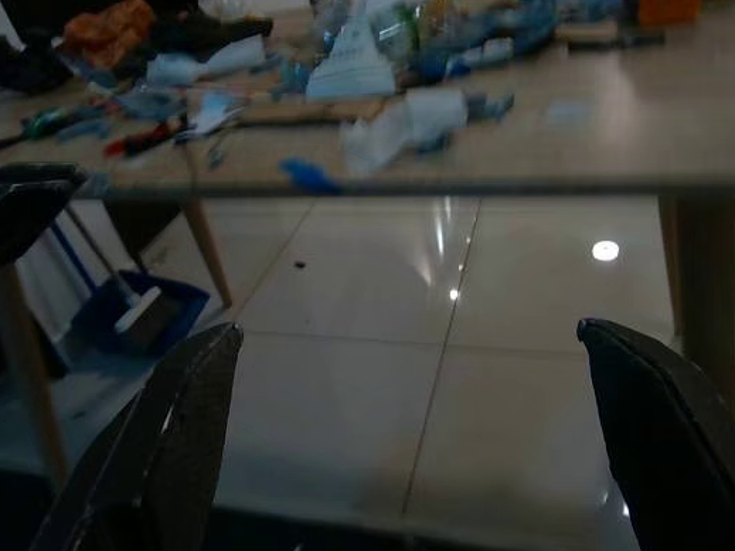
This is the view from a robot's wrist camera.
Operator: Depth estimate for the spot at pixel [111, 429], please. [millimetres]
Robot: 78 millimetres
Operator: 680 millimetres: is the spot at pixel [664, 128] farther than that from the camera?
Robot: no
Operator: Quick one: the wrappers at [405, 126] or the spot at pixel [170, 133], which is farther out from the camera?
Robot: the spot at pixel [170, 133]
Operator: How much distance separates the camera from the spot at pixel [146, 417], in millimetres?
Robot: 78 millimetres
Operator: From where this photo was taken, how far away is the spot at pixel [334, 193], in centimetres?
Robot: 44.2 centimetres
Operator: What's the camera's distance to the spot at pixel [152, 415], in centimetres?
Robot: 7.8 centimetres
